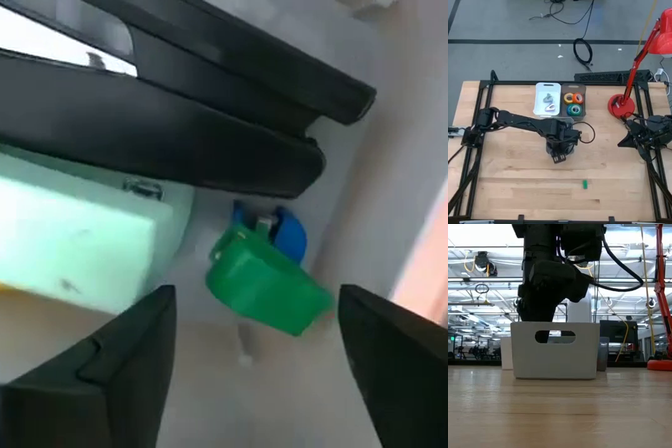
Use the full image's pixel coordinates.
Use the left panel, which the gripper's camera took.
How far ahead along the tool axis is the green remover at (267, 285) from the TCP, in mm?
around 21 mm

